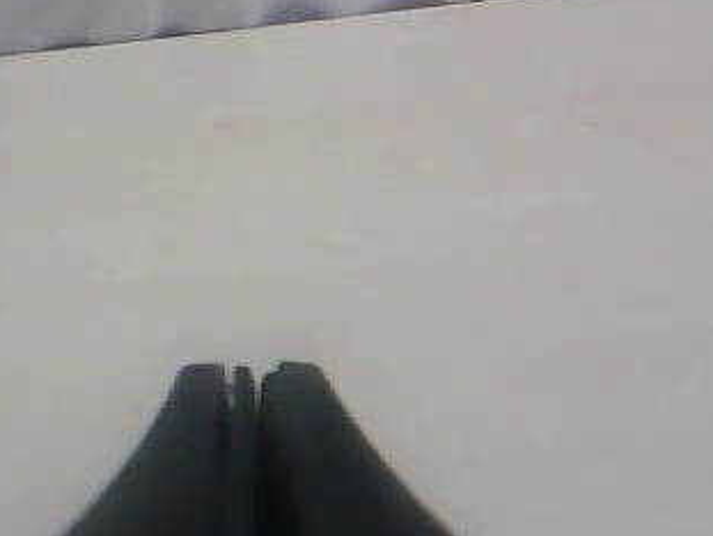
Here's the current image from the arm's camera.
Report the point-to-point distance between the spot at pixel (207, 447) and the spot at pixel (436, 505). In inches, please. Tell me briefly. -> About 11.4 inches apart.
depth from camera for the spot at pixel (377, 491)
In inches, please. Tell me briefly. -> The camera is 3.6 inches from the spot at pixel (377, 491).
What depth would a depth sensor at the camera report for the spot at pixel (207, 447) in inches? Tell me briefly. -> About 3.8 inches from the camera.
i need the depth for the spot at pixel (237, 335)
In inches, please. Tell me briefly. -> Depth: 17.6 inches.
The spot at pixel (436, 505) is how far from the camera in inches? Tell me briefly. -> Looks like 14.7 inches.
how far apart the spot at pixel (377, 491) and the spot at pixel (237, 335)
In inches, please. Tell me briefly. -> It's about 14.2 inches.
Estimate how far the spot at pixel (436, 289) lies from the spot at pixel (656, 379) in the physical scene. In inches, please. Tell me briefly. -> My estimate is 3.7 inches.
